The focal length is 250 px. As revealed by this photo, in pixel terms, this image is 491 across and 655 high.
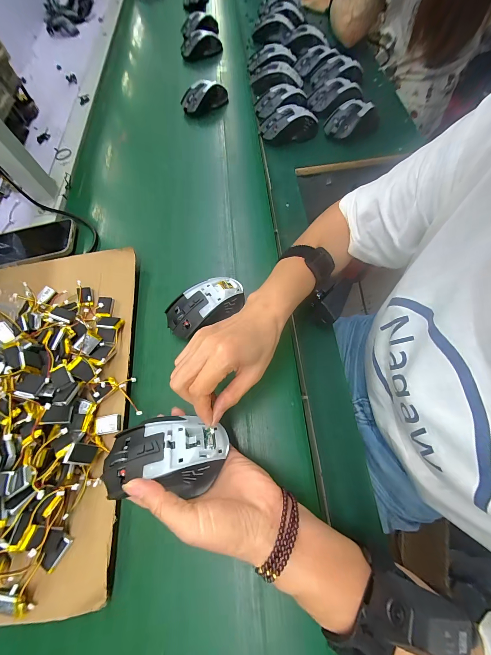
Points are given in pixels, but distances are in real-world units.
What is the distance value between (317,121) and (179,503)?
0.663 metres

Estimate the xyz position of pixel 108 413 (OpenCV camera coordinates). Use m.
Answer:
(-0.171, 0.107, 0.316)

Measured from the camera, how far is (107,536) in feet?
0.865

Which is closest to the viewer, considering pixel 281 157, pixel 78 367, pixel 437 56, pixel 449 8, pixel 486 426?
pixel 486 426

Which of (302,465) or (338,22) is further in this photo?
(338,22)

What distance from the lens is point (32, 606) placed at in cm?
24.3

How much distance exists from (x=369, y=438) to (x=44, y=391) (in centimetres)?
45.3

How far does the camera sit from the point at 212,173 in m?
0.726

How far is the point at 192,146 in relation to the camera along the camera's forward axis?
64.7cm

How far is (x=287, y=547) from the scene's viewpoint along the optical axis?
194mm

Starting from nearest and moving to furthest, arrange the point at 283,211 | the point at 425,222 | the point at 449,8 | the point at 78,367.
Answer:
the point at 425,222 → the point at 78,367 → the point at 283,211 → the point at 449,8

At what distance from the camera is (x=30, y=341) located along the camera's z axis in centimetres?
32.9

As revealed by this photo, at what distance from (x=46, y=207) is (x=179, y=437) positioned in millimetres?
527

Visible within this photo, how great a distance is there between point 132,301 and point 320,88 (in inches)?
22.66

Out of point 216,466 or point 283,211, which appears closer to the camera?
point 216,466

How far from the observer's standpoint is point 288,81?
539mm

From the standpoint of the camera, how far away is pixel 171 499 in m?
0.200

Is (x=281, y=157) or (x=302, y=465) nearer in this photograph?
(x=302, y=465)

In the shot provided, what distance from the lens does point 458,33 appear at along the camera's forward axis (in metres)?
0.587

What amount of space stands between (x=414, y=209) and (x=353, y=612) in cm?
33.4

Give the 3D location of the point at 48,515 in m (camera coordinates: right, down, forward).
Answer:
(-0.196, 0.188, 0.252)

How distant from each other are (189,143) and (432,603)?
2.795 feet

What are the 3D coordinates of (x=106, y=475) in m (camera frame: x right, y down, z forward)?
(-0.132, 0.139, 0.239)
